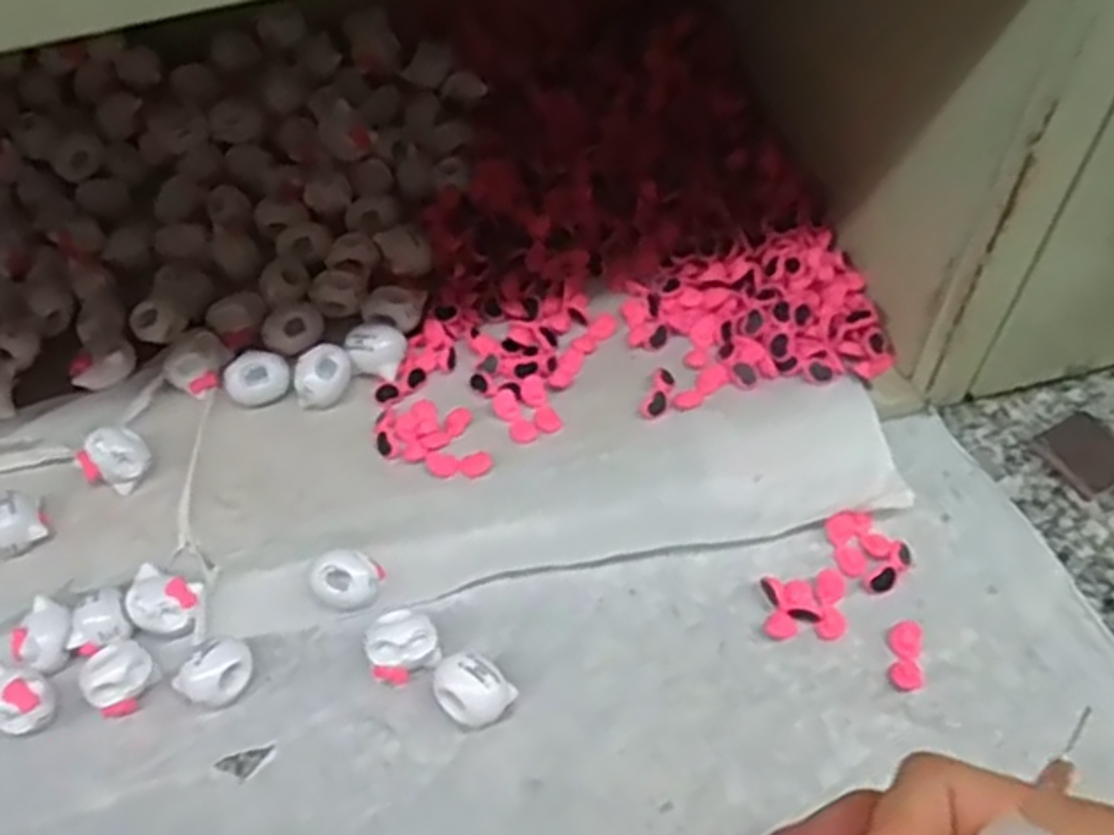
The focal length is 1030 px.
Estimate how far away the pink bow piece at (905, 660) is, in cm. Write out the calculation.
Opposite edges: (904, 620), (906, 692)
True span ≈ 2.4 cm
Apparent span = √((906 − 904)² + (692 − 620)²) = 72 px
Depth = focal length × true span / apparent span = 1030 × 2.4 / 72 = 34.3 cm
